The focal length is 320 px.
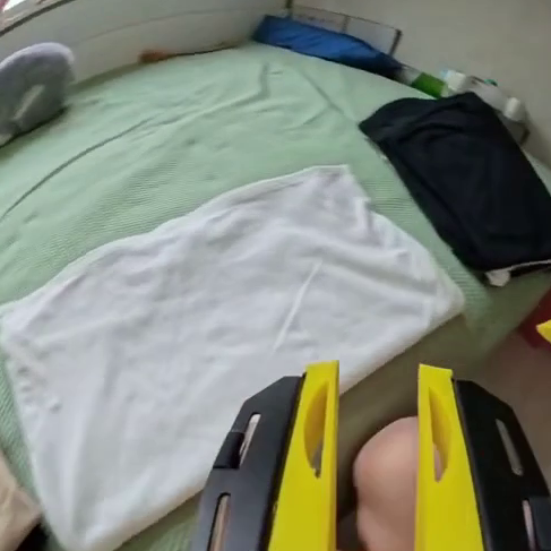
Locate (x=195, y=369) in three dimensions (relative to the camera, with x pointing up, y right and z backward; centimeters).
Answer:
(-9.0, -8.5, -32.0)

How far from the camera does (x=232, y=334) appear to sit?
13.59 inches

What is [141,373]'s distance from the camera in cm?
32.0

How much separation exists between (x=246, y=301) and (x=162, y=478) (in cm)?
20.5

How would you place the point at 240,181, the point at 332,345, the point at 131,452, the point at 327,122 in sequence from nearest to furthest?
the point at 131,452 → the point at 332,345 → the point at 240,181 → the point at 327,122

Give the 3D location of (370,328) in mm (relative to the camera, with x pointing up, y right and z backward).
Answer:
(-58, 106, -346)

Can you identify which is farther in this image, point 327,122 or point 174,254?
point 327,122

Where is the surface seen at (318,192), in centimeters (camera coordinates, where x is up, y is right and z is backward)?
(12.6, 5.9, -48.9)

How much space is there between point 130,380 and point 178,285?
0.123m

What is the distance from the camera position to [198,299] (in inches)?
14.89

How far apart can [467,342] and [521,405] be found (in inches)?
29.75

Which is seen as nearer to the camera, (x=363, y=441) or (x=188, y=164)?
(x=363, y=441)

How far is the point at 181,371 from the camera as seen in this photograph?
31.9 centimetres

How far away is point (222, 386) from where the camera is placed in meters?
0.306

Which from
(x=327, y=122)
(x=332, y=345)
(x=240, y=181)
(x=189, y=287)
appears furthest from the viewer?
(x=327, y=122)

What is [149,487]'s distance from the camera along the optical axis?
246 millimetres

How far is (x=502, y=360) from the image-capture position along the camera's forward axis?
0.890 meters

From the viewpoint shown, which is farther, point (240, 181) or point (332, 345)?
point (240, 181)

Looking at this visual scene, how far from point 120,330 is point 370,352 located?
0.932ft

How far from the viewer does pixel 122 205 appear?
1.622 ft

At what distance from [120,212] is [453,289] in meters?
0.494

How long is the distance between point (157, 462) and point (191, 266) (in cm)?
22.9

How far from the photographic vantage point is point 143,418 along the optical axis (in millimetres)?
289
